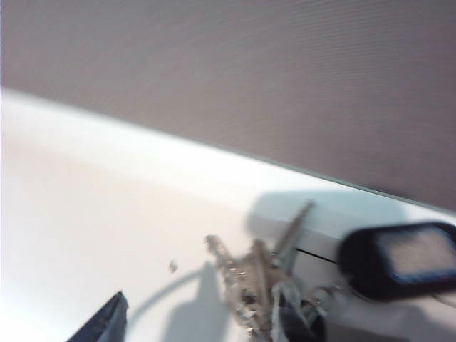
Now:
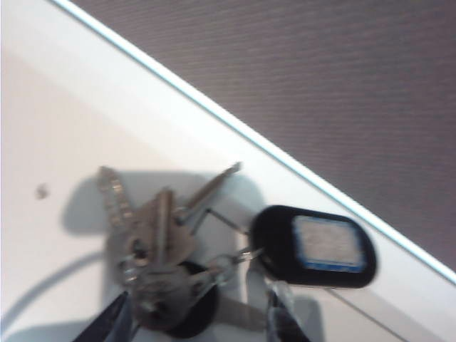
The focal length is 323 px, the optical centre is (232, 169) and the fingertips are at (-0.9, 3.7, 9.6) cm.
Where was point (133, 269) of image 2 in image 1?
[247, 314]
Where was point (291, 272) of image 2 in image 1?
[387, 291]
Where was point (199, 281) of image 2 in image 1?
[304, 312]
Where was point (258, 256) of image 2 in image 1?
[351, 282]
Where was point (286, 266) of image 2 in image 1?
[379, 287]
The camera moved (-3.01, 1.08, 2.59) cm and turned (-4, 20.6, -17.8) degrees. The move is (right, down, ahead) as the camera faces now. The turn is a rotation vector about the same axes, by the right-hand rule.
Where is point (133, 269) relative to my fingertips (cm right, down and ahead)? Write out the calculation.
Match in image 1: (247, 314)
Lens distortion: small
Corrected for the turn = (247, 314) rotated by (4, -20.6, 17.8) degrees = (86, 276)
Shift in x = 86 − 133 = -47 px
Pixels from centre = 86 − 232 = -146 px
Depth = (focal length × move right − pixels from centre × move ahead) / shift = (323 × (-3.01) − (-146) × 2.59) / (-47) = (-972.23 − (-378.14)) / (-47) = -594.09 / (-47) = 12.6 cm
Right of the camera = (x − centre x) × depth / focal length = (133 − 232) × 12.6 / 323 = -3.9 cm
Down from the camera = (y − centre y) × depth / focal length = (269 − 169) × 12.6 / 323 = 3.9 cm
From the fingertips = (right, down, depth) − fingertips = (-3.9, 3.9, 12.6) − (-0.9, 3.7, 9.6) = (-3.0, 0.2, 3.0) cm
Would the fingertips close on that exact spot? no
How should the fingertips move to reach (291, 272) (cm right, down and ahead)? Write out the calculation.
Match in image 1: (387, 291)
Lens distortion: small
Corrected for the turn = (387, 291) rotated by (4, -20.6, 17.8) degrees = (224, 278)
Shift in x = 224 − 291 = -67 px
Pixels from centre = 224 − 232 = -8 px
Depth = (focal length × move right − pixels from centre × move ahead) / shift = (323 × (-3.01) − (-8) × 2.59) / (-67) = (-972.23 − (-20.72)) / (-67) = -951.51 / (-67) = 14.2 cm
Right of the camera = (x − centre x) × depth / focal length = (291 − 232) × 14.2 / 323 = 2.6 cm
Down from the camera = (y − centre y) × depth / focal length = (272 − 169) × 14.2 / 323 = 4.5 cm
From the fingertips = (right, down, depth) − fingertips = (2.6, 4.5, 14.2) − (-0.9, 3.7, 9.6) = (3.5, 0.8, 4.6) cm
Would the fingertips close on that exact spot? no
